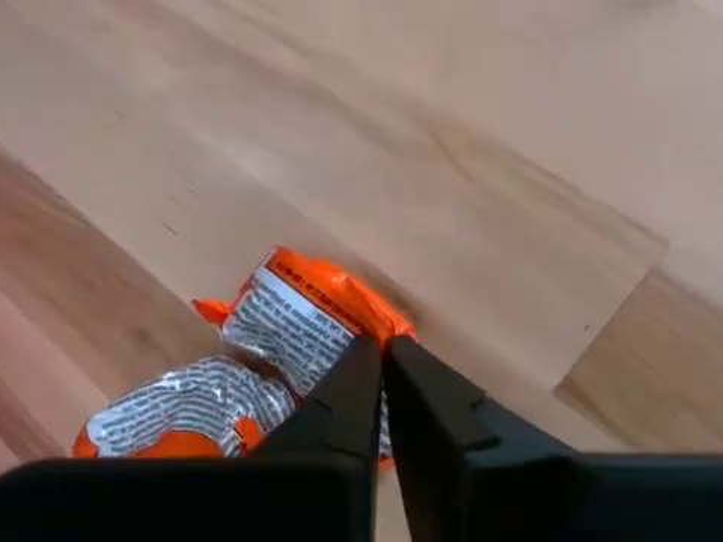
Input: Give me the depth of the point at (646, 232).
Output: ~11.4cm
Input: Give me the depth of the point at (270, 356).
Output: ~12.4cm
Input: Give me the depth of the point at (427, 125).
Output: ~12.8cm
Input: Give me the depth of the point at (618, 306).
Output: ~11.6cm
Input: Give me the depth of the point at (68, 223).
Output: ~16.2cm
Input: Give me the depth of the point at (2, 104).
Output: ~17.1cm
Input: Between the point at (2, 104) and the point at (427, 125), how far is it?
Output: ~15.6cm
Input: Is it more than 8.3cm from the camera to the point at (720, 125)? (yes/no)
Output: Yes
